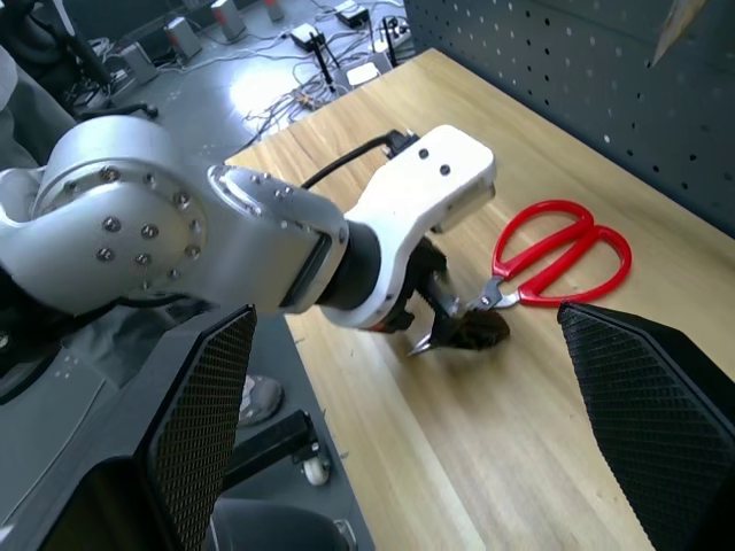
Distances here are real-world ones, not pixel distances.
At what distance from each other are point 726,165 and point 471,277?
17.3cm

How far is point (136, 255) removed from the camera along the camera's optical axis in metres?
0.168

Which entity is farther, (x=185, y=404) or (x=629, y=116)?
(x=629, y=116)

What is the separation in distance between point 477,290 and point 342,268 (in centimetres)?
12.8

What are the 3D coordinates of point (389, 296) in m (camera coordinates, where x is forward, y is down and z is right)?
(0.235, 0.012, 0.014)

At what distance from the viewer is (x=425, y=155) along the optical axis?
0.243 m

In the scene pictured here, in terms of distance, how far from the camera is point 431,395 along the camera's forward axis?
0.909 ft

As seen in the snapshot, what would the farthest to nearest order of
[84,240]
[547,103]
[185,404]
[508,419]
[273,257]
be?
[547,103] > [508,419] > [273,257] > [84,240] > [185,404]

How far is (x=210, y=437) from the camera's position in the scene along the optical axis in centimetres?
7.5

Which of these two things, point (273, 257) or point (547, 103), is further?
point (547, 103)

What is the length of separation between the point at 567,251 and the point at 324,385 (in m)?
0.190

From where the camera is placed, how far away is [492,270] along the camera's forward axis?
32.3 cm

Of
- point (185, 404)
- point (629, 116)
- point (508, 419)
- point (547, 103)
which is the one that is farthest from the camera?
point (547, 103)

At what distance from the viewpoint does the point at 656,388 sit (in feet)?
0.231

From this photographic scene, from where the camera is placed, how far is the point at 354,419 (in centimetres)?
28.0

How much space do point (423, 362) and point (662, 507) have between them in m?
0.225

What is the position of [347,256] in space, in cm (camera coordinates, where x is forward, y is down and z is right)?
(22.5, -0.9, -0.7)

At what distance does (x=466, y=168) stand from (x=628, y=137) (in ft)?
0.662

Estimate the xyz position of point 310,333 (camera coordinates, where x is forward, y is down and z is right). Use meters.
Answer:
(0.336, 0.045, -0.038)

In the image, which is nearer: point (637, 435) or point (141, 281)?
point (637, 435)

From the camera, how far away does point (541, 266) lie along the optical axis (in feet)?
1.031

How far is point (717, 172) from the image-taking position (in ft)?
0.956

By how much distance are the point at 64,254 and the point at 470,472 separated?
0.714 feet
